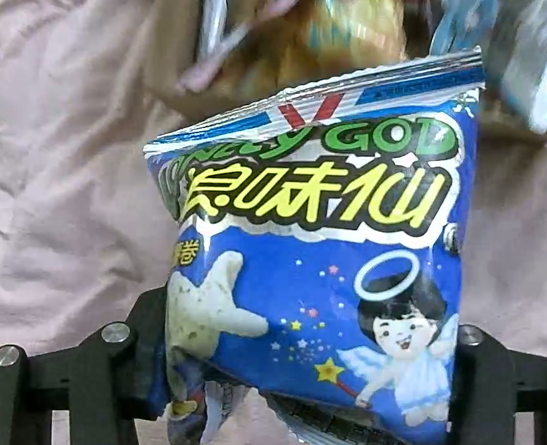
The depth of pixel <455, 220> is 2.9in.
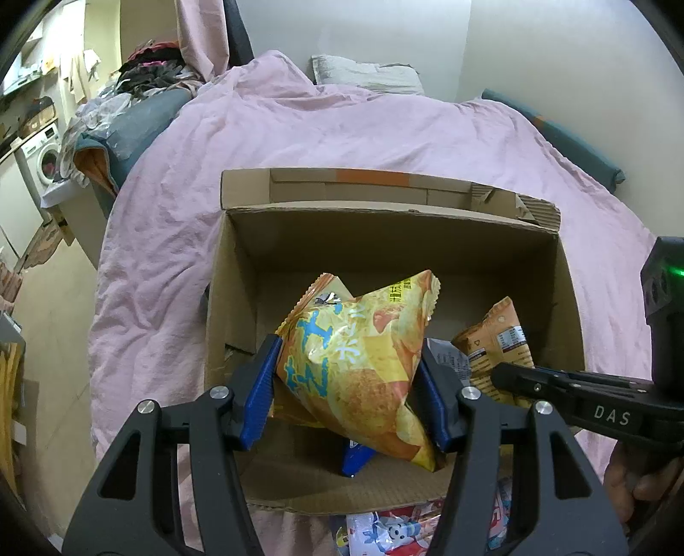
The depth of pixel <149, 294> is 10.3in.
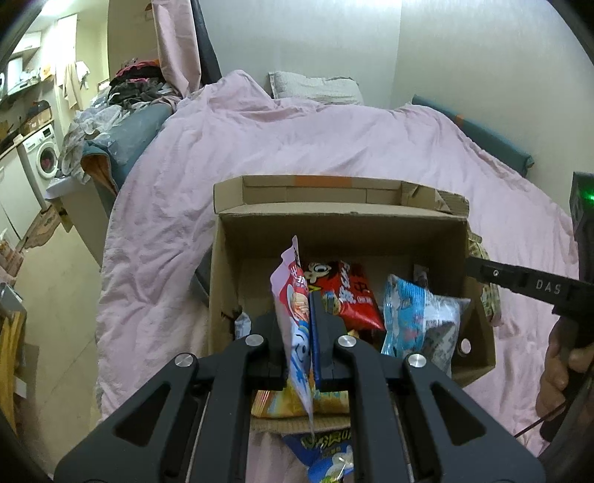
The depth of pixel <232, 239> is 9.1in.
